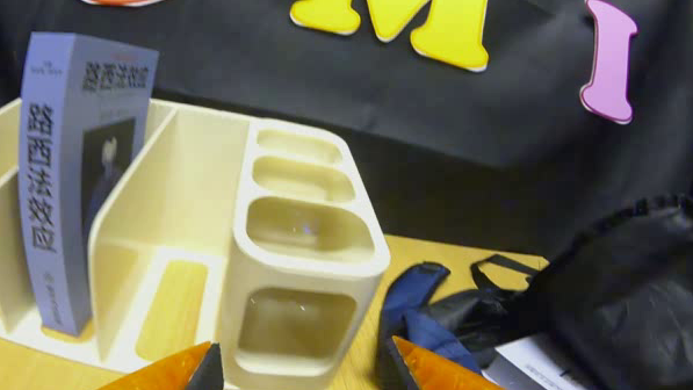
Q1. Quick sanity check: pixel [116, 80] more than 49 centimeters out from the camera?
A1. Nope.

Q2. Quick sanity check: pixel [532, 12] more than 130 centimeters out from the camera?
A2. Nope.

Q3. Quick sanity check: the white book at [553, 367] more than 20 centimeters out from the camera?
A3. Yep.

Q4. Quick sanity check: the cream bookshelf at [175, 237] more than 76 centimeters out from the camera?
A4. Nope.

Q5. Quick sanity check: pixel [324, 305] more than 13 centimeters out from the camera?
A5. Yep.

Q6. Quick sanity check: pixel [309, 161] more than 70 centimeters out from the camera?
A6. Nope.

